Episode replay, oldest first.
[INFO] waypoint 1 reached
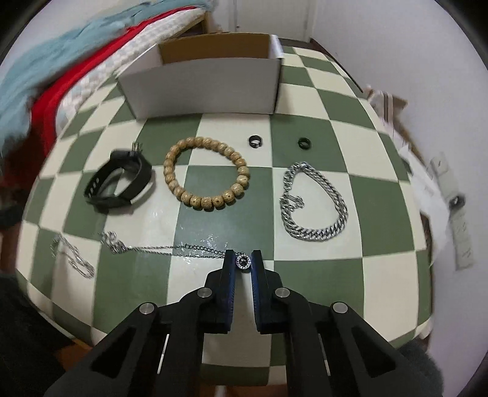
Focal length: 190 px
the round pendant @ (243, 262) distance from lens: 12.7 cm
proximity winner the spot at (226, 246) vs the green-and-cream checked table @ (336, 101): The spot at (226, 246)
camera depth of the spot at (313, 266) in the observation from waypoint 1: 12.4 cm
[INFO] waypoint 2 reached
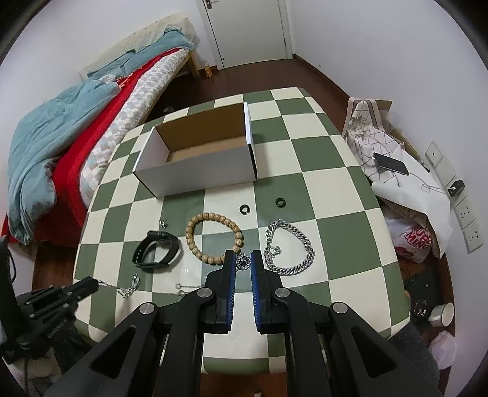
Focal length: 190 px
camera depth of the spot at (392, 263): 17.1 cm
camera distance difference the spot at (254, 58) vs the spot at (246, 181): 142.0 cm
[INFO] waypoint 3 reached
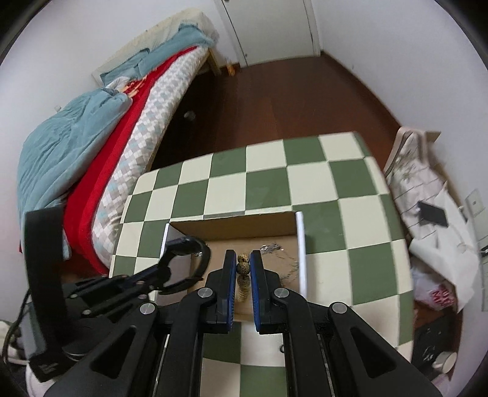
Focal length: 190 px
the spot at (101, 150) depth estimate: 53.8 cm
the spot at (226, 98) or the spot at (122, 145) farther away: The spot at (226, 98)
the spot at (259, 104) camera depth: 118.3 cm
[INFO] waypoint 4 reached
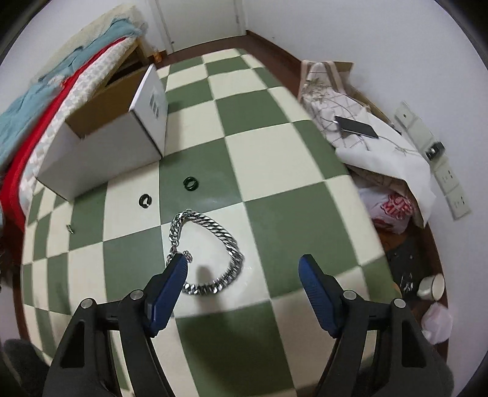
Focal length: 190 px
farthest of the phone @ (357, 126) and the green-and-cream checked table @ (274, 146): The phone
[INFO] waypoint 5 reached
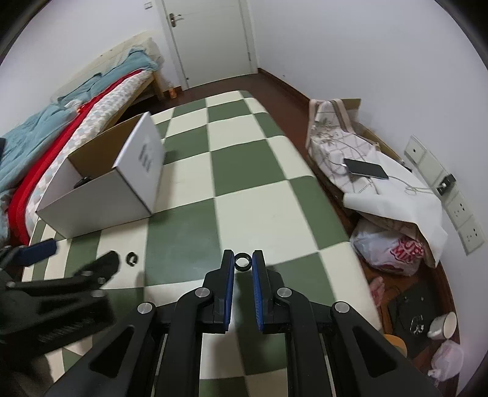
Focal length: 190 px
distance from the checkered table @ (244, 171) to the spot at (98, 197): 15.4 cm
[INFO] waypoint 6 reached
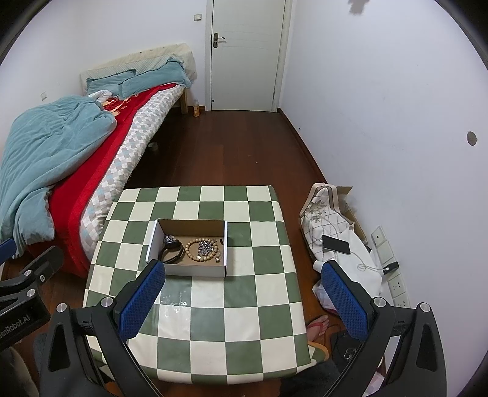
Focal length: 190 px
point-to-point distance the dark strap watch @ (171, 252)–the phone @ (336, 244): 68.0 cm
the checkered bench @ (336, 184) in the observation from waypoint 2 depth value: 24.5 cm
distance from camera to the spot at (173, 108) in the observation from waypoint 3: 71.5 cm
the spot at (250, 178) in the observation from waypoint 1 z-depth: 15.4 cm
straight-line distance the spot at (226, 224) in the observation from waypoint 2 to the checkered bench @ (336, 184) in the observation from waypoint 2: 16.3 cm
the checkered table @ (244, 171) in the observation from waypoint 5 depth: 19.8 cm
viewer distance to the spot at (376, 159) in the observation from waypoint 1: 16.6 cm
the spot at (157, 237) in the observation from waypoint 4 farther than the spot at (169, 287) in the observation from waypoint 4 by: 7.0 cm
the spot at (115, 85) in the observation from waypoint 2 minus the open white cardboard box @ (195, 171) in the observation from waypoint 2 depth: 40.6 cm
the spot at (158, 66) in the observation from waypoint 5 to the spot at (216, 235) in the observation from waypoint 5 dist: 221.0 cm
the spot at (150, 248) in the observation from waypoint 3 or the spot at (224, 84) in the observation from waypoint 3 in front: The spot at (150, 248) in the observation from waypoint 3
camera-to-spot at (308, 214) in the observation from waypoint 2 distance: 23.0 cm
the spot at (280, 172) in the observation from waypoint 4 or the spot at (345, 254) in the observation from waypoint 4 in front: The spot at (345, 254) in the observation from waypoint 4
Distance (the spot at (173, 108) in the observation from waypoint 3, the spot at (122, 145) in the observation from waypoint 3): 32.0 cm
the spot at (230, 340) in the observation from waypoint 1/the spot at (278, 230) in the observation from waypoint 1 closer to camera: The spot at (230, 340) in the observation from waypoint 1
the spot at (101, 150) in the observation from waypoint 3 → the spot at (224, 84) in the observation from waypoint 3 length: 143.7 cm
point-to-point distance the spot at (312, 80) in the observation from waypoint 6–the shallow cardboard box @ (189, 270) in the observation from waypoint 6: 159.1 cm
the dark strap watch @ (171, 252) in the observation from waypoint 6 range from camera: 44.7 cm
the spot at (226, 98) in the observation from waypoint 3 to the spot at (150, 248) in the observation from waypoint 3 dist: 142.8 cm
